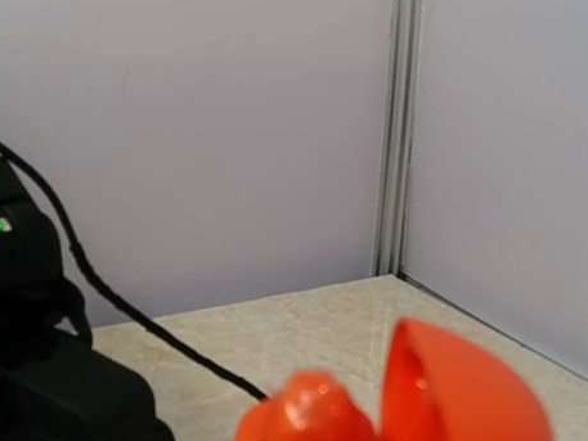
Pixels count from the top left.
camera distance: the spot at 517,71 less than the spot at 310,189? Answer in JSON.
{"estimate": true}
Camera distance of the spot at 480,251 in inches? Answer in JSON.
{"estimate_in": 35.1}
How far is the spot at 511,291 from where the picture was taken in inches? Answer in JSON.
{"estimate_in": 33.3}
How far off is the spot at 411,70 from whoever took this picture in inches? Answer in JSON.
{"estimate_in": 37.7}
How far into the scene is the spot at 162,275, counting from the camera in inches? Answer in JSON.
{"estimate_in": 34.1}
the depth at the spot at 543,48 in inches? Answer in JSON.
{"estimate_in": 29.7}
distance the spot at 411,70 and the spot at 480,251
(in inches) Answer in JSON.
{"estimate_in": 11.3}
